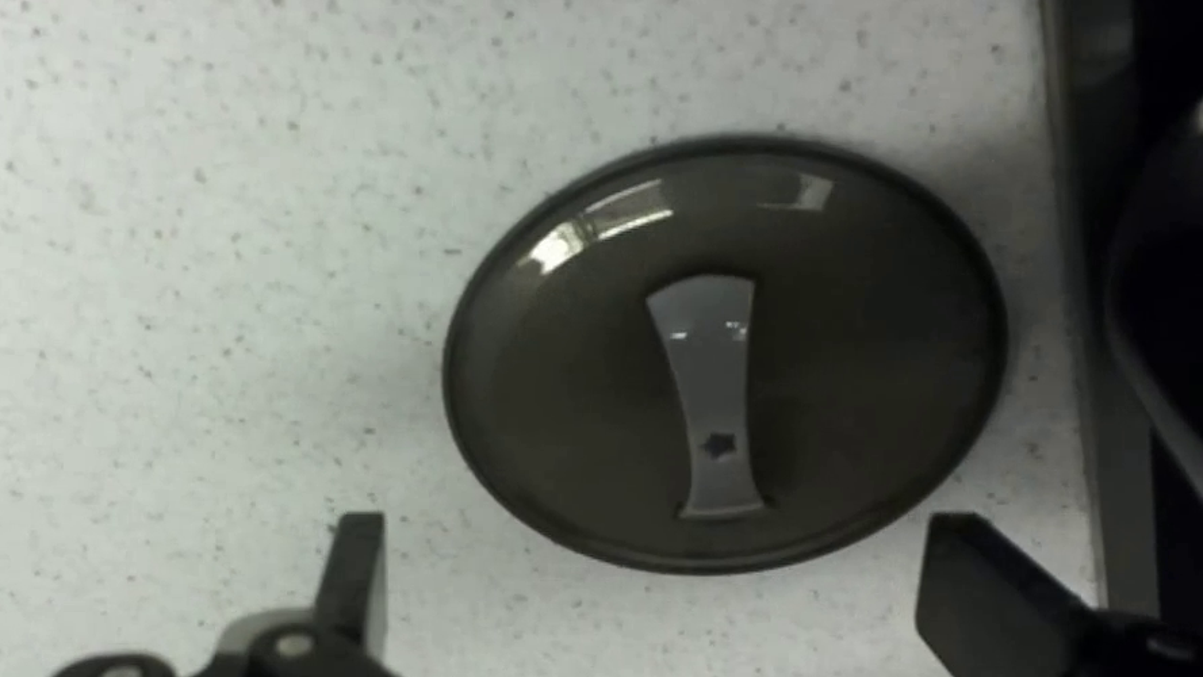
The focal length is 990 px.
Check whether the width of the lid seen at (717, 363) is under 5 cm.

No.

